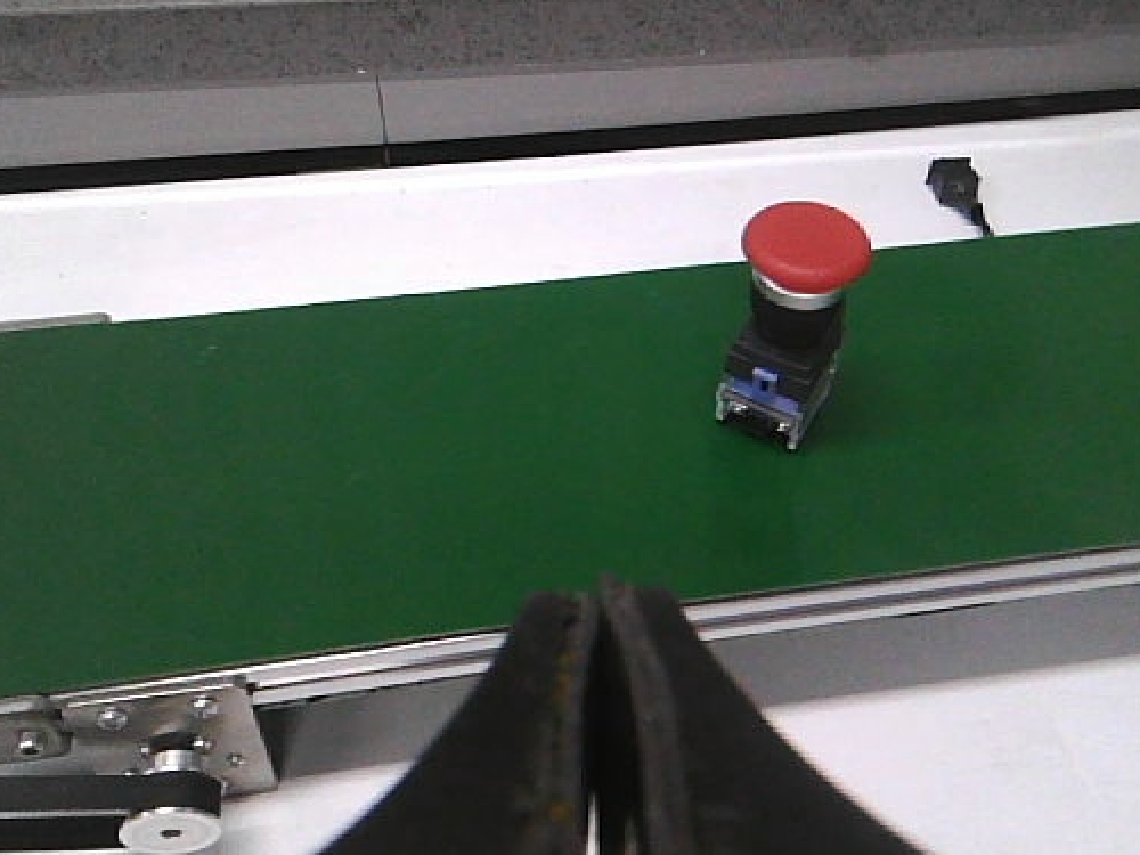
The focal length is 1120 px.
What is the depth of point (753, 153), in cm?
60.3
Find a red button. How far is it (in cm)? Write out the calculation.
Location: (808, 247)
Opposite edges: (744, 247), (869, 247)
Apparent size = 869 - 744 = 125 px
True size ≈ 3.4 cm
Depth = focal length × true size / apparent size = 1120 × 3.4 / 125 = 30.5 cm
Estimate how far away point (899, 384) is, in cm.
39.1
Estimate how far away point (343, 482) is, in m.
0.358
